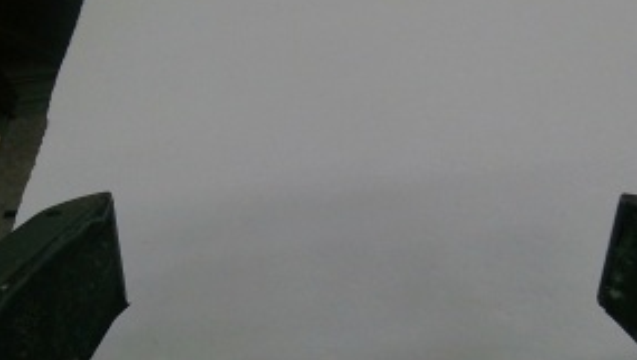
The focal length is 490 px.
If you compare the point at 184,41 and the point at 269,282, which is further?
the point at 184,41

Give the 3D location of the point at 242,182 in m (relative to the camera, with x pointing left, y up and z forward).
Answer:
(0.031, -0.001, 0.197)

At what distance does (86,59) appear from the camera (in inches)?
10.43

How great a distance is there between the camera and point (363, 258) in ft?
0.550

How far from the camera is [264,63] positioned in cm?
24.9

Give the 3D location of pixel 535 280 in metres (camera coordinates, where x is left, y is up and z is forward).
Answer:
(-0.070, -0.033, 0.156)

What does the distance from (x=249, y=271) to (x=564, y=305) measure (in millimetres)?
102

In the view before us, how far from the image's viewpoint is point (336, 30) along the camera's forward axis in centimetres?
26.2

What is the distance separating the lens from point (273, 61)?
0.249 m

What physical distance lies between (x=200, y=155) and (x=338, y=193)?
6.4 cm

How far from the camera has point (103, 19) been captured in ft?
0.950

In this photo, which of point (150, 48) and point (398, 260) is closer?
point (398, 260)

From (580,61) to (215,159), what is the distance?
17.4cm

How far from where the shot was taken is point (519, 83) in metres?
0.223

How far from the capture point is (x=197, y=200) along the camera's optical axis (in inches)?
7.56

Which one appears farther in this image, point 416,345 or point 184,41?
point 184,41

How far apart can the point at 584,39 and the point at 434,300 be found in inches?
6.54

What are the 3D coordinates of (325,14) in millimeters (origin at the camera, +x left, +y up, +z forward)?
(-4, 92, 274)

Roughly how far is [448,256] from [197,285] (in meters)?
0.087

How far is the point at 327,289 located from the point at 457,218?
0.054m

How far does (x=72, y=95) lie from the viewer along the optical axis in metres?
0.246
